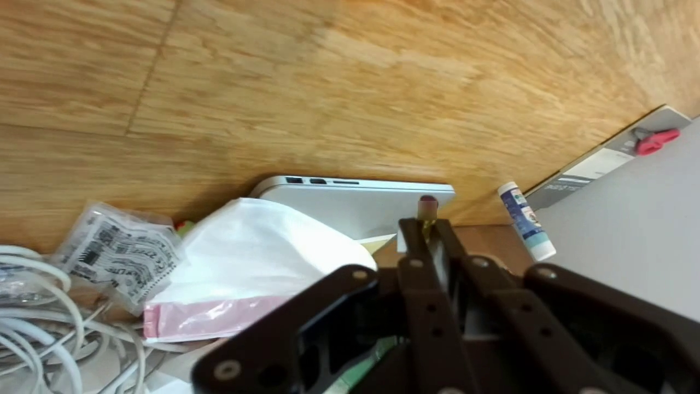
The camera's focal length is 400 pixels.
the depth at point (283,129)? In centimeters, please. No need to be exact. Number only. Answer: 23
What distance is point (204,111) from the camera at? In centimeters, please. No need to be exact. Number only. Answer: 19
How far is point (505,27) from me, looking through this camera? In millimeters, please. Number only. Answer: 215
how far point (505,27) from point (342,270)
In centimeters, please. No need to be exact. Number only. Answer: 17
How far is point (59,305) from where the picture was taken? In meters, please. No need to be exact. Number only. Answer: 0.27
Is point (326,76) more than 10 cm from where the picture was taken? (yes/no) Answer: yes
